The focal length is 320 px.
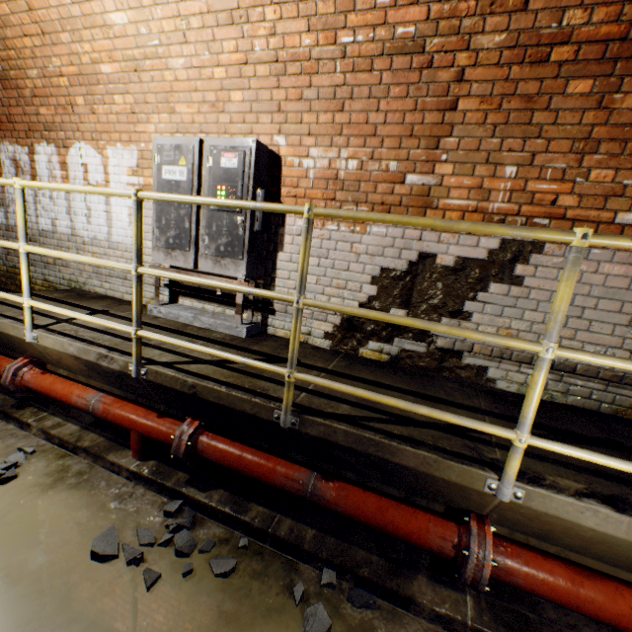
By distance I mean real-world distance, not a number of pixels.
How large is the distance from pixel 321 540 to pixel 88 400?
2224 mm

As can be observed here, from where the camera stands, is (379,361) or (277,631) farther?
(379,361)

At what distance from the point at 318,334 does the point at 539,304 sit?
6.54ft

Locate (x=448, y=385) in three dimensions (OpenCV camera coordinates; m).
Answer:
(1.16, 0.61, 2.76)

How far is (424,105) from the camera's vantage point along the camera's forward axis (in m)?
2.57

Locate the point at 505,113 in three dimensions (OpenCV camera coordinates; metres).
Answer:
(1.44, -1.55, 2.41)

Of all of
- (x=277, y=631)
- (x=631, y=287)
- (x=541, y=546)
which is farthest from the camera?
(x=631, y=287)

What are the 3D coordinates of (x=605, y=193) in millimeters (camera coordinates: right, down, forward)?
(2146, -910, 2340)

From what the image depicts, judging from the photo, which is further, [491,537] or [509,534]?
[509,534]

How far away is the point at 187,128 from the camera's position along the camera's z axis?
11.2 ft

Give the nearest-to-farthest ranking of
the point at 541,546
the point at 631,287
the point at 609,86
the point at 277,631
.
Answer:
the point at 277,631, the point at 541,546, the point at 609,86, the point at 631,287

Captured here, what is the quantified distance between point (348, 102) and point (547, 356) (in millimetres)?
2564

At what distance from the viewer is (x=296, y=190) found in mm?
3154

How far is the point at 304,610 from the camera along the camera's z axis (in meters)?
1.81

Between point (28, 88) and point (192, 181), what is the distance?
2.86 meters

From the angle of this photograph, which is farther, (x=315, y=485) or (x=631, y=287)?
(x=631, y=287)

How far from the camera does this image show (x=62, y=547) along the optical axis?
6.49ft

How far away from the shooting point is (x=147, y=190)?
3797 mm

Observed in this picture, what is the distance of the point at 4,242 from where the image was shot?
2.68 meters

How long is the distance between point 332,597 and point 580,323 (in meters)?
2.70

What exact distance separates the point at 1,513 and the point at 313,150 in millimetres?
3698

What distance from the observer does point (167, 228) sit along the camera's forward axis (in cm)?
342

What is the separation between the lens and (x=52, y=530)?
81.7 inches
